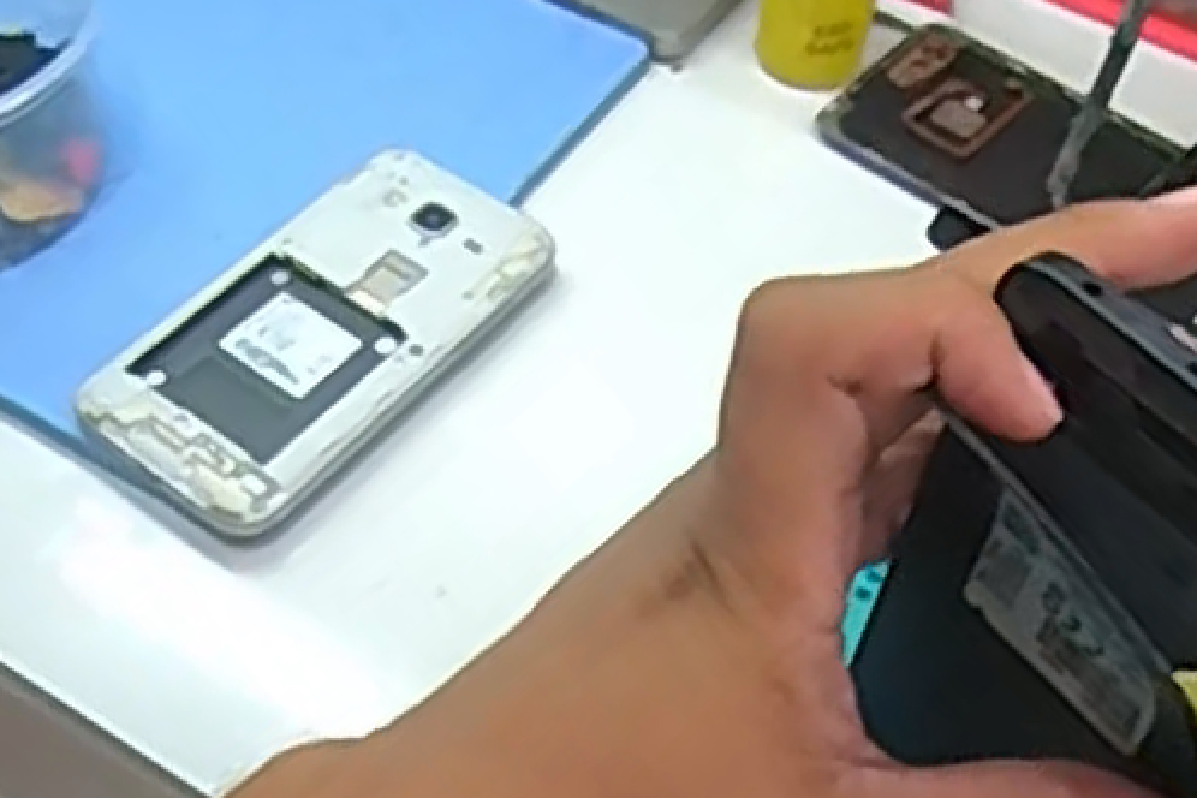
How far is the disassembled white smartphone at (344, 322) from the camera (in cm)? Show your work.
Edges: (147, 489), (490, 194)
Actual size across the line of sight ≈ 12.3 cm
Size in the image = √((490 - 147)² + (489 - 194)²) = 452 px
Focal length ≈ 1660 px
Distance = focal length · actual size / size in the image = 1660 · 12.3 / 452 = 45.2 cm
